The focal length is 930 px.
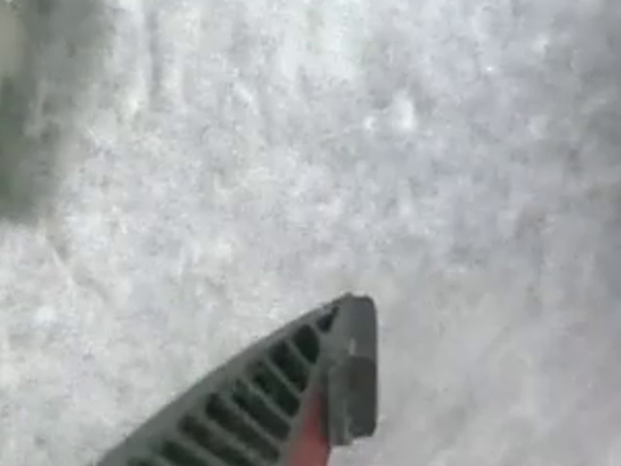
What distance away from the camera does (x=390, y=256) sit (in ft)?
0.79

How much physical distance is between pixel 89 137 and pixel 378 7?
7.7cm

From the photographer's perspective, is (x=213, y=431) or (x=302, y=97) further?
(x=302, y=97)

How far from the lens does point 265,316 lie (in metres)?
0.24

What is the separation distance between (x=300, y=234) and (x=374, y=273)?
0.02 metres

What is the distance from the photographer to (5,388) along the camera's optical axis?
0.810 feet

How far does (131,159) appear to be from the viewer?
0.24 metres

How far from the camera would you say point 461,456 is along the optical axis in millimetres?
253

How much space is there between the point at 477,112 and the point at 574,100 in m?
0.03

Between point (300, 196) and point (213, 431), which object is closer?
point (213, 431)

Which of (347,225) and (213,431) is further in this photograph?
(347,225)

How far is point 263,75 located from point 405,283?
6.5 cm

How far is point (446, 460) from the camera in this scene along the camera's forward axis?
0.831 ft

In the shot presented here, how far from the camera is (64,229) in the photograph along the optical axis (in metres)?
0.24

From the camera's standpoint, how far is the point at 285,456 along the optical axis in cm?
10.5

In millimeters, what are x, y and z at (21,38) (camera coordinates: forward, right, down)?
(229, -67, -46)

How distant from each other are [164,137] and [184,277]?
0.04 meters

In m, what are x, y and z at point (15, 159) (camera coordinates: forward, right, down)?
(0.236, -0.070, -0.018)

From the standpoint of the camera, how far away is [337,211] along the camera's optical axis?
0.24m

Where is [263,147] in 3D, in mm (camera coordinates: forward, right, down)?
(235, -12, -21)
